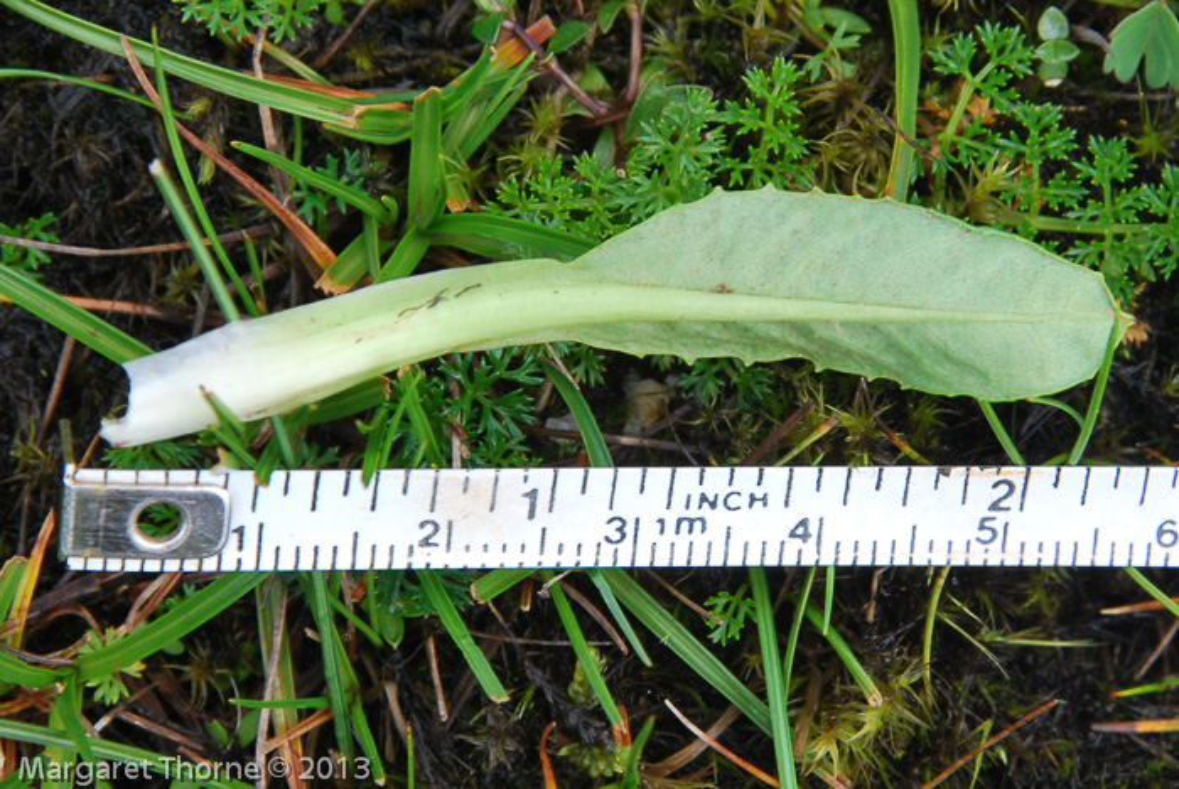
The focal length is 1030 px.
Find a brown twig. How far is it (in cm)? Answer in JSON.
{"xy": [604, 437], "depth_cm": 5.9}
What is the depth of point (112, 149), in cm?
6.1
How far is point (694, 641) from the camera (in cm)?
5.8
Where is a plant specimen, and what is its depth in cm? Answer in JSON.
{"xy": [678, 307], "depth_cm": 5.3}
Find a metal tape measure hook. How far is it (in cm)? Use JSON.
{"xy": [130, 525], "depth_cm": 5.5}
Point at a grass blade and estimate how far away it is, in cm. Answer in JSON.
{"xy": [167, 626], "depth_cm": 5.6}
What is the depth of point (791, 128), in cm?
5.8
